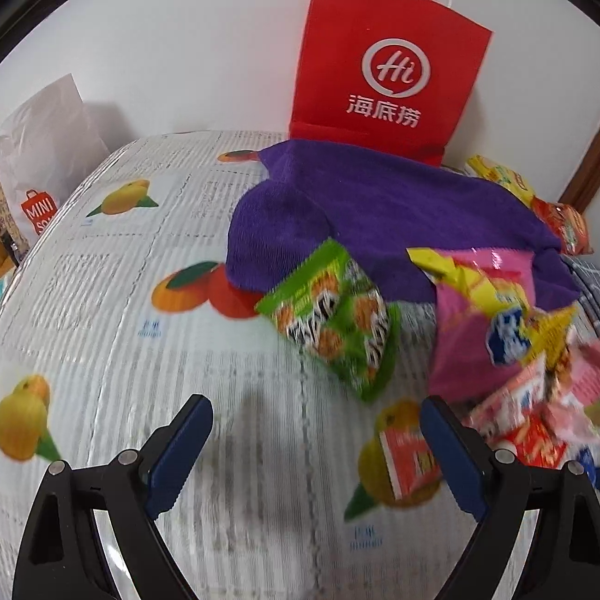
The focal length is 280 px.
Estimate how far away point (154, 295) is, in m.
0.173
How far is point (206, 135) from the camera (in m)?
0.356
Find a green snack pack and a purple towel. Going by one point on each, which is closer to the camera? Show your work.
Green snack pack: pixel (327, 307), depth ~ 13.6 cm
Purple towel: pixel (381, 205), depth ~ 27.7 cm
Depths: 13.6 < 27.7
Closer: green snack pack
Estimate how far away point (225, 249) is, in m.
0.207
